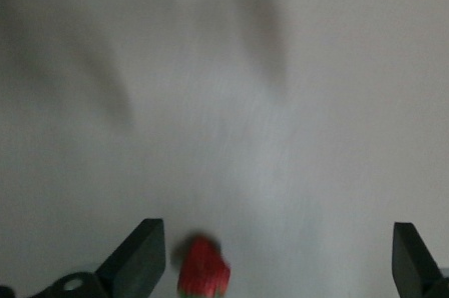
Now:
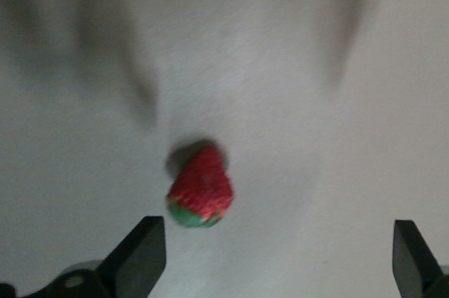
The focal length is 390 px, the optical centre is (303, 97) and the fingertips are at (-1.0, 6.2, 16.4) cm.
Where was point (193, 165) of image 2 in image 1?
[189, 258]
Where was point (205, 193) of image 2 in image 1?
[203, 277]
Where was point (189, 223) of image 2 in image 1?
out of view
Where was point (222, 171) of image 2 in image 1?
[215, 253]
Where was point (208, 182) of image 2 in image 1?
[203, 266]
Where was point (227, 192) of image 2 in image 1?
[222, 270]
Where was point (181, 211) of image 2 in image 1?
[189, 297]
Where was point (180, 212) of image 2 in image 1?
out of view
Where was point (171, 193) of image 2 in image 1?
[179, 285]
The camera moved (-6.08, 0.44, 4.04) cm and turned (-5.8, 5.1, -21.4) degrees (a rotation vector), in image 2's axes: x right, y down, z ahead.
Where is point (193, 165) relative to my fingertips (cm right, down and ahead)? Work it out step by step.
Same point in image 1: (189, 258)
Lens distortion: small
Without the rotation = (189, 258) rotated by (5.8, -5.1, 21.4) degrees = (110, 161)
Parallax in x = 110 − 193 = -83 px
Pixels from centre = 110 − 303 = -193 px
Depth = (focal length × move right − pixels from centre × move ahead) ÷ parallax = (390 × (-6.08) − (-193) × 4.04) ÷ (-83) = (-2371.2 − (-779.72)) ÷ (-83) = -1591.48 ÷ (-83) = 19.2 cm
Right of the camera = (x − centre x) × depth ÷ focal length = (193 − 303) × 19.2 ÷ 390 = -5.4 cm
Down from the camera = (y − centre y) × depth ÷ focal length = (165 − 97) × 19.2 ÷ 390 = 3.3 cm
From the fingertips = (right, down, depth) − fingertips = (-5.4, 3.3, 19.2) − (-1.0, 6.2, 16.4) = (-4.4, -2.9, 2.8) cm
Would closing now pinch that exact spot? no
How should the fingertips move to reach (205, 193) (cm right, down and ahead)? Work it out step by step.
Same point in image 1: (203, 277)
Lens distortion: small
Without the rotation = (203, 277) rotated by (5.8, -5.1, 21.4) degrees = (118, 183)
Parallax in x = 118 − 205 = -87 px
Pixels from centre = 118 − 303 = -185 px
Depth = (focal length × move right − pixels from centre × move ahead) ÷ parallax = (390 × (-6.08) − (-185) × 4.04) ÷ (-87) = (-2371.2 − (-747.4)) ÷ (-87) = -1623.8 ÷ (-87) = 18.7 cm
Right of the camera = (x − centre x) × depth ÷ focal length = (205 − 303) × 18.7 ÷ 390 = -4.7 cm
Down from the camera = (y − centre y) × depth ÷ focal length = (193 − 97) × 18.7 ÷ 390 = 4.6 cm
From the fingertips = (right, down, depth) − fingertips = (-4.7, 4.6, 18.7) − (-1.0, 6.2, 16.4) = (-3.7, -1.6, 2.3) cm
Would closing now pinch that exact spot? no
